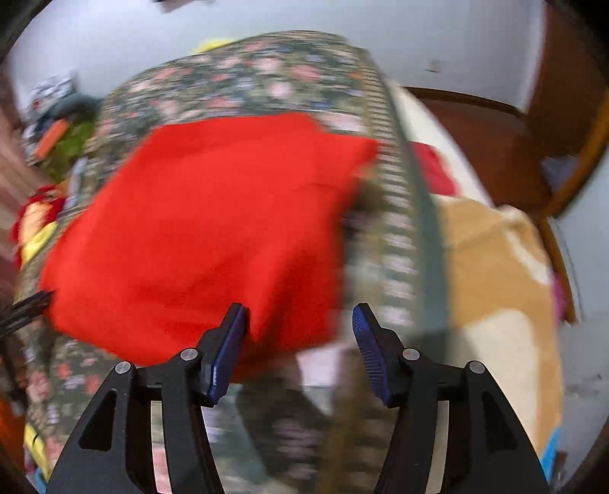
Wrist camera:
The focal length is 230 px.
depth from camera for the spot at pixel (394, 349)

Around 77 mm.

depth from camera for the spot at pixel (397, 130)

Around 242 mm.

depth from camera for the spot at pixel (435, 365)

Around 65 mm.

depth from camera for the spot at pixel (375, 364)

Around 76 mm.

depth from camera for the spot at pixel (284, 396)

Around 121 mm.

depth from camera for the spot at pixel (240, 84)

Around 320 mm.

